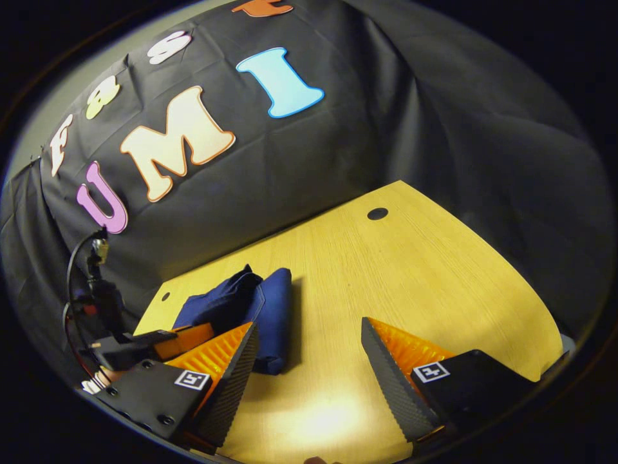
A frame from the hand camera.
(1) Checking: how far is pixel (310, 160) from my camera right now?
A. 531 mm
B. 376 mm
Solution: A
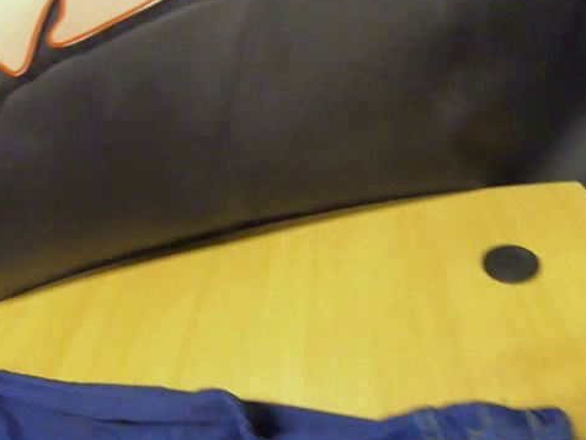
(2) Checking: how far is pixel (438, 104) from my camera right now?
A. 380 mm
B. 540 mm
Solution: A
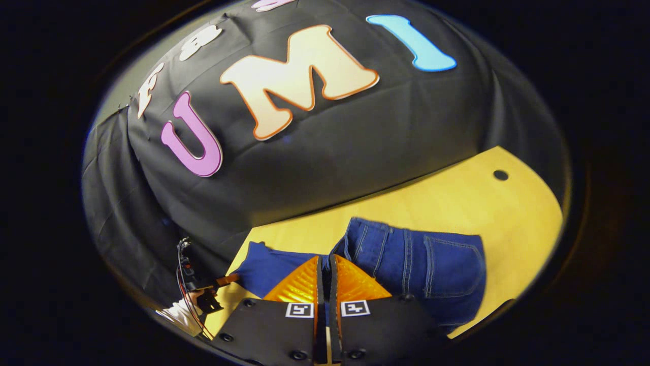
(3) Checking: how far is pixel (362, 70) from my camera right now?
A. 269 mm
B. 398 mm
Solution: A
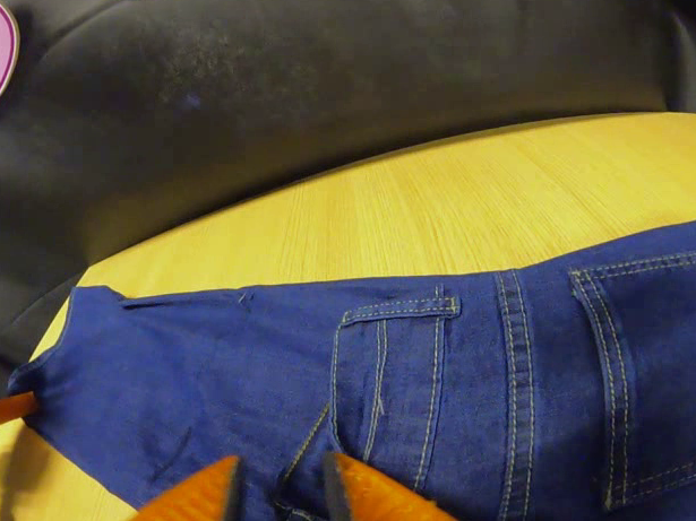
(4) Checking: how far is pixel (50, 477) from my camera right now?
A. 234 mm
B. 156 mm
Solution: B
